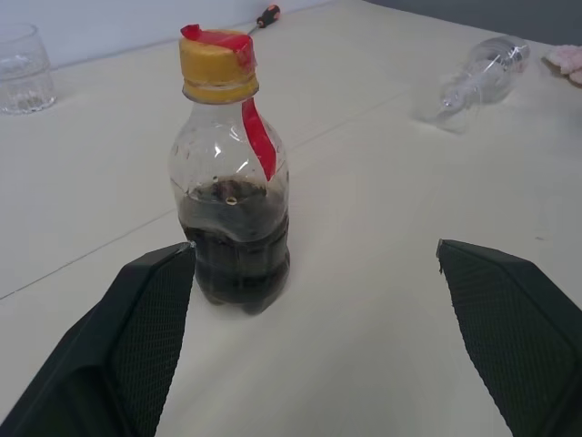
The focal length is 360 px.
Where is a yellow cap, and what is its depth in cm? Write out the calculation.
Pixel: (216, 58)
Edges: (181, 66), (254, 60)
Size in pixels = sqrt((254 - 181)^2 + (66 - 60)^2) = 73 px
Real size: about 3.0 cm
Depth = focal length * real size / size in pixels = 360 * 3.0 / 73 = 14.8 cm
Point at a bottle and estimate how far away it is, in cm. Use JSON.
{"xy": [229, 173], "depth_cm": 16.9}
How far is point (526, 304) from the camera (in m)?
0.068
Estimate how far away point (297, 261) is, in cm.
26.1
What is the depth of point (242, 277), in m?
0.209
